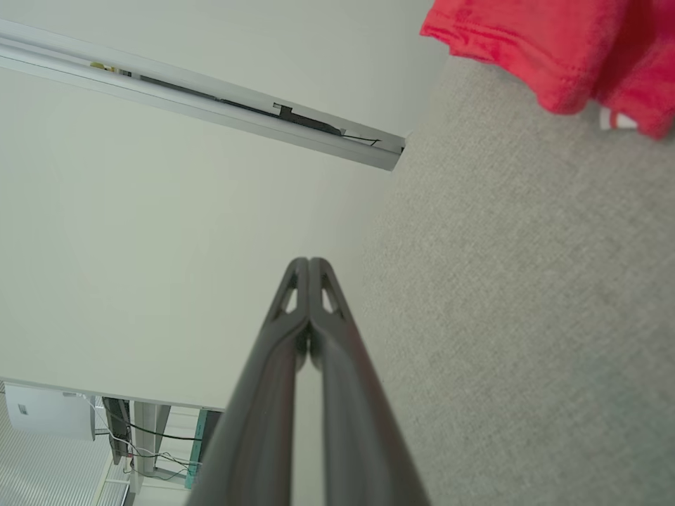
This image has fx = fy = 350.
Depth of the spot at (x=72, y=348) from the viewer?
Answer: approx. 96.0 centimeters
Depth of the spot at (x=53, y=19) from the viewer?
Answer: approx. 50.3 centimeters
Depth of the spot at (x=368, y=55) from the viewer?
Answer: approx. 57.6 centimeters
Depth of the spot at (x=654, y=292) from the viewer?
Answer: approx. 11.9 centimeters
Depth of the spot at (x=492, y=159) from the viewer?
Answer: approx. 21.2 centimeters
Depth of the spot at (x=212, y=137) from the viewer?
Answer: approx. 63.7 centimeters
